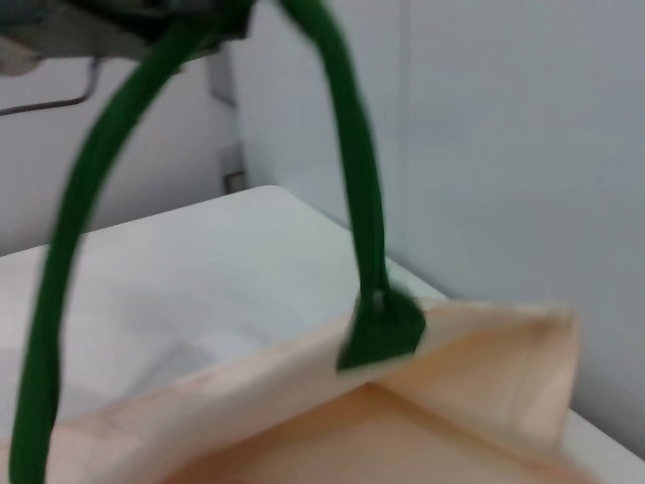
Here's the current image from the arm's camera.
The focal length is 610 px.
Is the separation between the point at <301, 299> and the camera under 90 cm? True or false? true
